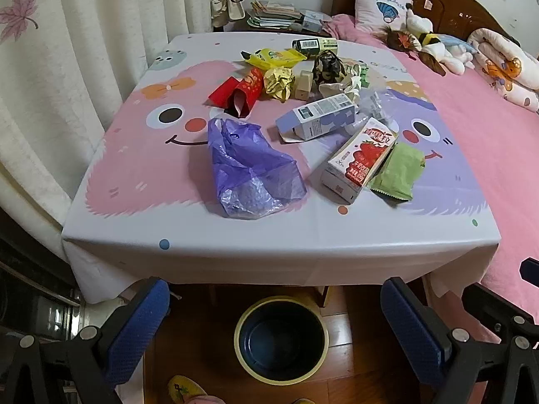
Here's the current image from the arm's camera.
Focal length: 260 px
### whats closer to the camera the strawberry carton at pixel (355, 163) or the yellow wrapper at pixel (278, 80)
The strawberry carton.

### Jaw opening for the strawberry carton at pixel (355, 163)?
2.0 in.

### What's the camera's distance to the green pouch at pixel (403, 167)?
12.1 in.

